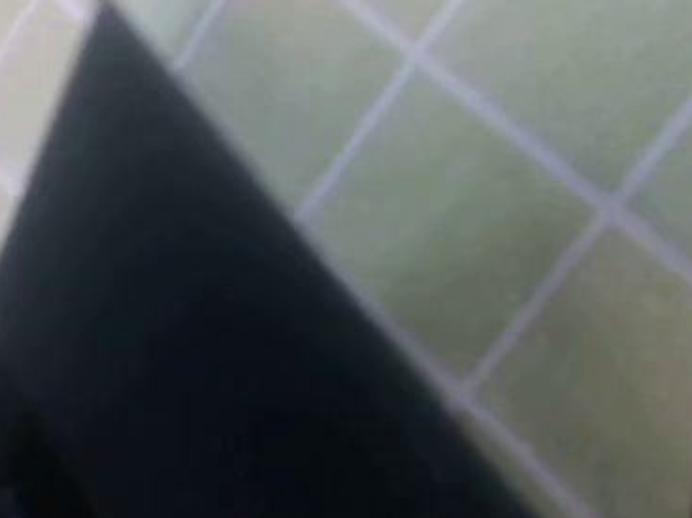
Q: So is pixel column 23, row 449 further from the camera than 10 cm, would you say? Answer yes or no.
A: Yes.
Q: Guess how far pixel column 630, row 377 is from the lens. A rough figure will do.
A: 19 cm.
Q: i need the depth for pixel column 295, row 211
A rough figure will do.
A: 24 cm.
